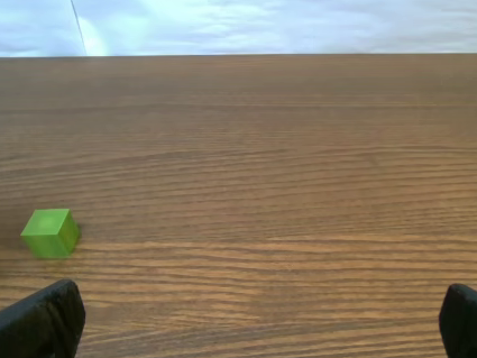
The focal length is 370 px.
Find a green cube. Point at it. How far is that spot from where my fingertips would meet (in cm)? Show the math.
Where the fingertips would meet: pixel (260, 303), depth ≈ 9.9 cm
Green cube: pixel (51, 232), depth ≈ 26.7 cm
Ahead = object depth - fingertip depth = 26.7 - 9.9 = 16.8 cm
Right of the fingertips ≈ -15.2 cm
Down from the fingertips ≈ 0.1 cm
Straight-line distance = √(ahead² + right² + down²) = √(16.8² + (-15.2)² + 0.1²) = 22.7 cm
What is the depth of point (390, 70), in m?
0.543
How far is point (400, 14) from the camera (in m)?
0.556
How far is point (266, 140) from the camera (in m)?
0.399
